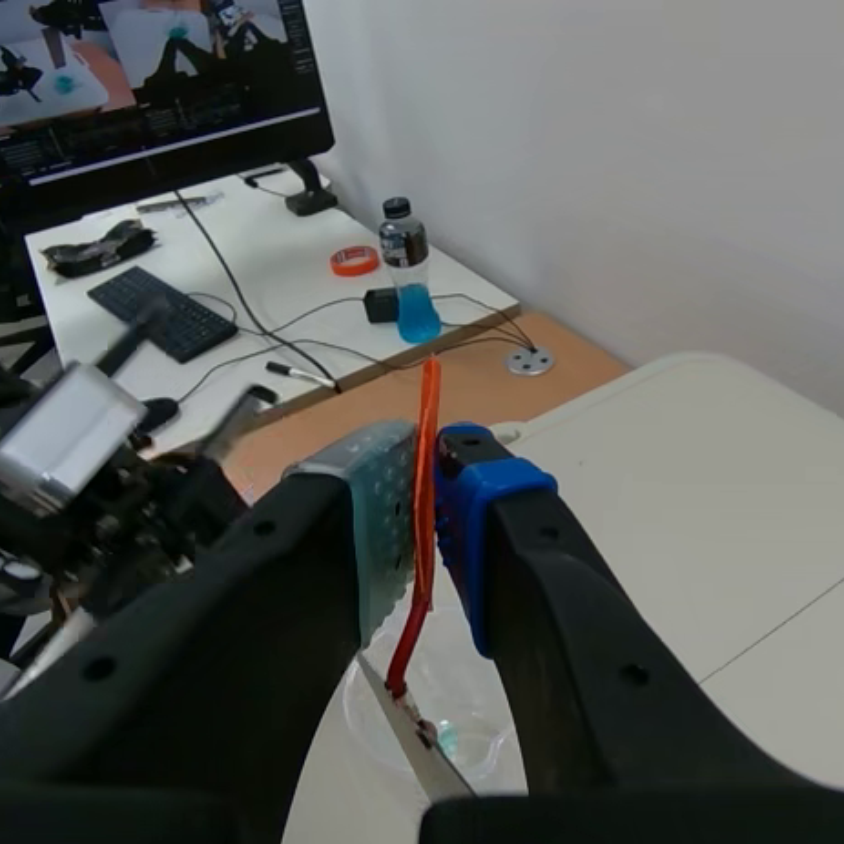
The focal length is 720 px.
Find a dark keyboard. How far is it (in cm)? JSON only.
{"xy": [192, 329], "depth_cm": 123.4}
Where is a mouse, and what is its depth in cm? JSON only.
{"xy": [161, 409], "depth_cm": 105.6}
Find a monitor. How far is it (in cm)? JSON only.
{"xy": [79, 108], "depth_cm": 119.1}
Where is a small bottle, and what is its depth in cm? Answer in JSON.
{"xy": [403, 232], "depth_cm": 103.3}
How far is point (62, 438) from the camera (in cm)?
22.8
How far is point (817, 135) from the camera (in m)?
0.640
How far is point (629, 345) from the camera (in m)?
1.030
